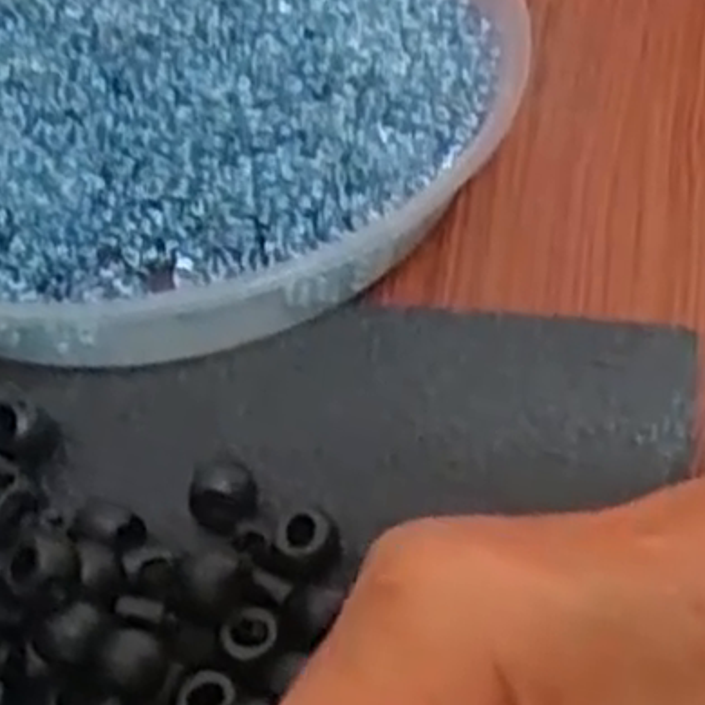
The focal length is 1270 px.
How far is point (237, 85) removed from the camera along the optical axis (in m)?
0.386

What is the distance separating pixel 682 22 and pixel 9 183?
22.9cm

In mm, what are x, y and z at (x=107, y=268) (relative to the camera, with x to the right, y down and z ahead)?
(-73, -25, 380)

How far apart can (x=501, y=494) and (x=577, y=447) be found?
2.4 cm

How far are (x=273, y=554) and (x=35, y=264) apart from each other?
12.4cm

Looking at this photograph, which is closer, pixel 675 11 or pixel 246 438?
pixel 246 438

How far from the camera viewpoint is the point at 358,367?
355mm

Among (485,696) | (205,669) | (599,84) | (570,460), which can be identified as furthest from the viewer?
(599,84)

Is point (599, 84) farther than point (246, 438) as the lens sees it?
Yes

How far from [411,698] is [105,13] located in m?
0.280

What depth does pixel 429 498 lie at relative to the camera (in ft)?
1.059

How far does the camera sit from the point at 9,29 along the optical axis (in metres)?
0.403

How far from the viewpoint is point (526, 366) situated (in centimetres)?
34.6

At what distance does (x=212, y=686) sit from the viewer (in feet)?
0.953

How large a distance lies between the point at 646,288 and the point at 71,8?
19.6cm

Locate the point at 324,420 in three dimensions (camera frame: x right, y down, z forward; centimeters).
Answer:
(-0.8, 1.9, 34.4)

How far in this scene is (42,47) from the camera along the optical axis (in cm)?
39.5

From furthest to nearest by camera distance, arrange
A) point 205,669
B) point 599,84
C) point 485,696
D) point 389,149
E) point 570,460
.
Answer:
point 599,84 > point 389,149 > point 570,460 > point 205,669 > point 485,696

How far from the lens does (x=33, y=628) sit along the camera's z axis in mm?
297

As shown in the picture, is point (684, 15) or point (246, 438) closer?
point (246, 438)

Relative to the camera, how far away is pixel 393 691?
0.170m

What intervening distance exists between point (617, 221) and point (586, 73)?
67 millimetres

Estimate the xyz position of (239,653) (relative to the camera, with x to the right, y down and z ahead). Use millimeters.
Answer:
(-26, 71, 295)
